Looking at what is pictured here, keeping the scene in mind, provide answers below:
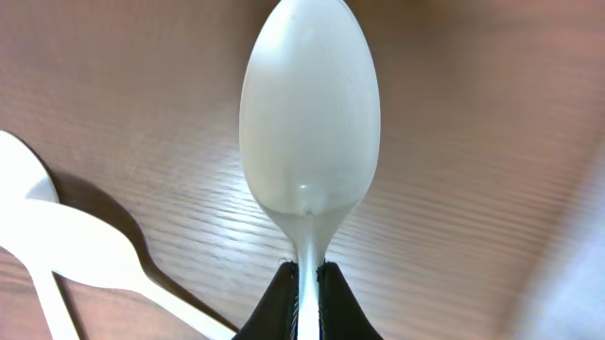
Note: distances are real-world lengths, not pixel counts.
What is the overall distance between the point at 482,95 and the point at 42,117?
0.21 meters

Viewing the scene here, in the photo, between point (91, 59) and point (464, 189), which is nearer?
point (91, 59)

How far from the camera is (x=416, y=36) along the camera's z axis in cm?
13.9

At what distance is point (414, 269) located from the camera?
0.17 m

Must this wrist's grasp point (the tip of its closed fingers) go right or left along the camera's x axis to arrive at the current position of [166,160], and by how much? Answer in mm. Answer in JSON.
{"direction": "left", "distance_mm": 68}

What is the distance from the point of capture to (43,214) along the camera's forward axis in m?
0.15

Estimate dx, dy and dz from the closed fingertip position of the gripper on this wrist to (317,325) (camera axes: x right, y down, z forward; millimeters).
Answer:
(5, 15, 0)

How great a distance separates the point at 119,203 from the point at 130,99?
55mm

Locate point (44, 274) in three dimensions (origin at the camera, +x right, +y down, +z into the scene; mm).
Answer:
(-145, 58, 169)

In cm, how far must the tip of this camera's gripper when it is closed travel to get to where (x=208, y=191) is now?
8.2

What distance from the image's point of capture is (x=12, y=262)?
167 mm

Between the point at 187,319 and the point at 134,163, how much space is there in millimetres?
97

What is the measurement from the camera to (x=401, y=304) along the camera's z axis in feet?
0.59

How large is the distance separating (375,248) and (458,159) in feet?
0.21

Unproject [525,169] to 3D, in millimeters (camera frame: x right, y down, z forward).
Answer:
(114, 0, 158)

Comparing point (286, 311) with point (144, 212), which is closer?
point (286, 311)

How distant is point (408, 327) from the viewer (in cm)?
18.5

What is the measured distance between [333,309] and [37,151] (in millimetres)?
167

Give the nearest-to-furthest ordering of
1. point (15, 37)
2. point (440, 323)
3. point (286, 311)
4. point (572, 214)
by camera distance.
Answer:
point (286, 311) < point (15, 37) < point (572, 214) < point (440, 323)

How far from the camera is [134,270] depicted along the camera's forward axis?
0.17 m

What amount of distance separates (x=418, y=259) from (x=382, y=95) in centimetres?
9.3

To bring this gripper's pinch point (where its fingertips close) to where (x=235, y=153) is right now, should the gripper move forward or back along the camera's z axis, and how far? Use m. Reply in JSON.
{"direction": "forward", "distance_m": 0.057}

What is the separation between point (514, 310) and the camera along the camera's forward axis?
0.18m

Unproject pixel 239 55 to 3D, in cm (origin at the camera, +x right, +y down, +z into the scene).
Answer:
(-3.0, -5.2, 13.9)

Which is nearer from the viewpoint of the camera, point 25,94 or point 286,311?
point 286,311

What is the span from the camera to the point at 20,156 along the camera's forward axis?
15.0cm

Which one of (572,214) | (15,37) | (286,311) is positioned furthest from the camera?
(572,214)
